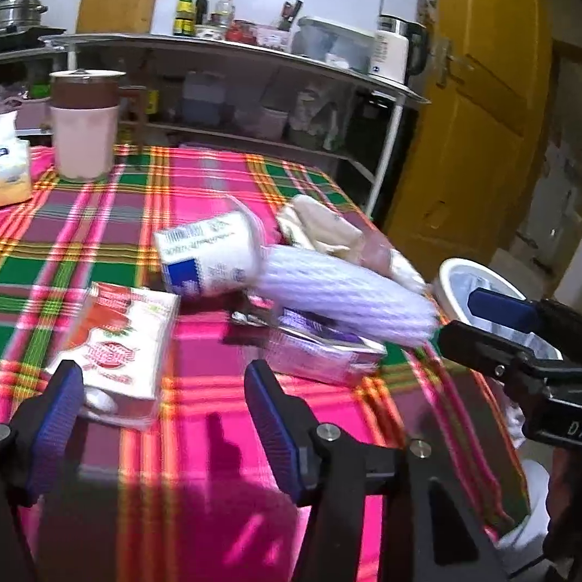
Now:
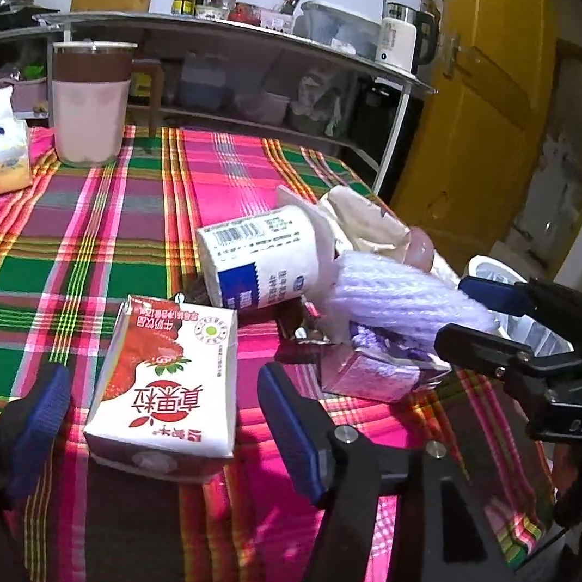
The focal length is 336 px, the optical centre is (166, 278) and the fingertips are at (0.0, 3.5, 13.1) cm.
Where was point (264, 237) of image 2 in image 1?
[205, 237]
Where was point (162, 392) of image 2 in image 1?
[108, 349]
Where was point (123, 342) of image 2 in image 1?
[86, 315]
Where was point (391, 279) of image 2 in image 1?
[312, 267]
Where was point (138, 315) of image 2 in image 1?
[100, 297]
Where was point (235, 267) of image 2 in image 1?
[180, 261]
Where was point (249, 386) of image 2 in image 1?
[193, 361]
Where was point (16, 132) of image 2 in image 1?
[18, 152]
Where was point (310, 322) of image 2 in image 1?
[250, 309]
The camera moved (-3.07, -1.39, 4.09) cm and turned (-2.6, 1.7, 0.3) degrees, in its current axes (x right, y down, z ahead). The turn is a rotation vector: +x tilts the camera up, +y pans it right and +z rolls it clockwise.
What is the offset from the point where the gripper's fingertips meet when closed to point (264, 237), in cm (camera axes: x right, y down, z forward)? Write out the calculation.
In image 1: (205, 237)
Lens distortion: small
Without the rotation = (205, 237) rotated by (2.6, -1.7, -0.3) degrees = (195, 221)
Shift in x = 195 − 264 = -69 px
Pixels from centre = 195 − 166 = 29 px
Depth = (focal length × move right − pixels from centre × move ahead) / shift = (336 × (-3.07) − 29 × 4.09) / (-69) = (-1031.52 − 118.61) / (-69) = -1150.13 / (-69) = 16.7 cm
Right of the camera ≈ 5.1 cm
Down from the camera ≈ -2.1 cm
Offset = (right, down, depth) − fingertips = (5.1, -2.1, 16.7) − (0.0, 3.5, 13.1) = (5.1, -5.6, 3.6) cm
Is that point where the fingertips would close? no
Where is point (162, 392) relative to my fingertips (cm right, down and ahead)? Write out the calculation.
In image 1: (108, 349)
Lens distortion: small
Without the rotation = (108, 349) rotated by (2.6, -1.7, -0.3) degrees = (99, 334)
Shift in x = 99 − 162 = -63 px
Pixels from centre = 99 − 166 = -67 px
Depth = (focal length × move right − pixels from centre × move ahead) / shift = (336 × (-3.07) − (-67) × 4.09) / (-63) = (-1031.52 − (-274.03)) / (-63) = -757.49 / (-63) = 12.0 cm
Right of the camera ≈ -0.1 cm
Down from the camera ≈ 4.3 cm
Offset = (right, down, depth) − fingertips = (-0.1, 4.3, 12.0) − (0.0, 3.5, 13.1) = (-0.1, 0.8, -1.1) cm
Is that point where the fingertips would close? yes
